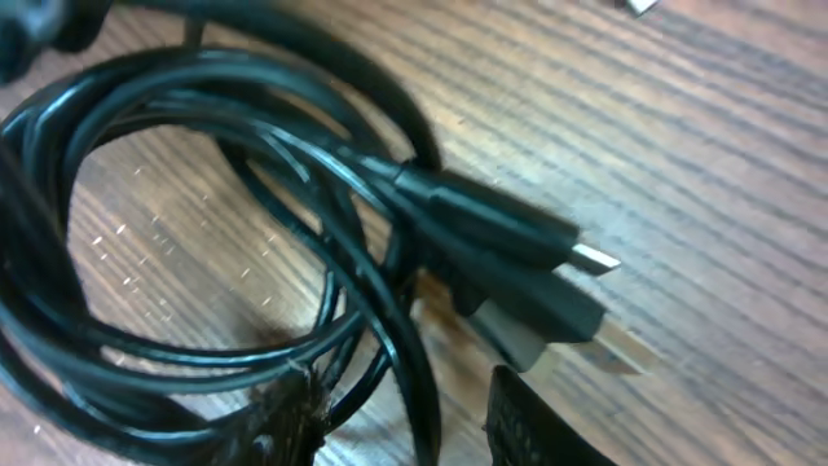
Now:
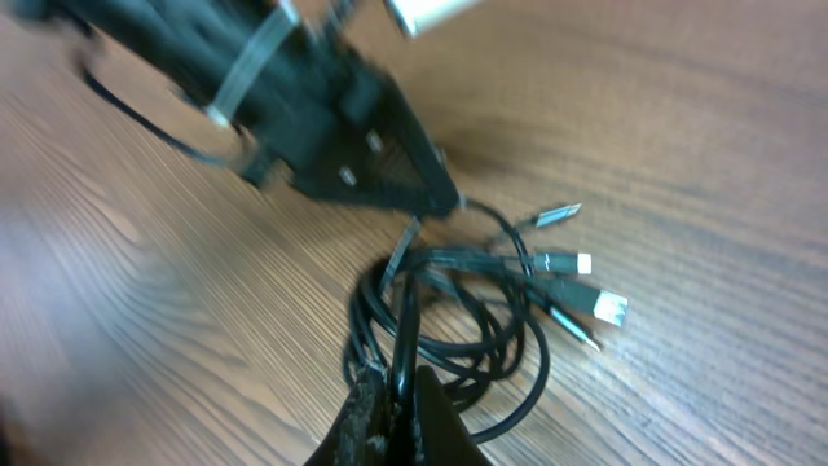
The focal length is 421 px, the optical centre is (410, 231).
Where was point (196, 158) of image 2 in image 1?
out of view
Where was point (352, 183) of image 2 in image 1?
moved
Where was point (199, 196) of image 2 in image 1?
out of view
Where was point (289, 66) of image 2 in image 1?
out of view
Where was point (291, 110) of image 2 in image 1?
out of view
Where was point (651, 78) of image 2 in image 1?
out of view
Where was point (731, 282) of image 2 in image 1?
[803, 160]
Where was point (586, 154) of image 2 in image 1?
out of view
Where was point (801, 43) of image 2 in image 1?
out of view
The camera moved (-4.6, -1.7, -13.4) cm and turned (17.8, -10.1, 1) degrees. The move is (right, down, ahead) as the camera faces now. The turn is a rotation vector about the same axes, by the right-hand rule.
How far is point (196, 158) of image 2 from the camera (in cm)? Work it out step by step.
In image 1: out of view, so can't triangulate
Depth by eye ≈ 42.7 cm
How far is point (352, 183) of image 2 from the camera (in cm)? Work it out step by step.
In image 1: it moved, so can't triangulate
Depth by eye ≈ 20.2 cm
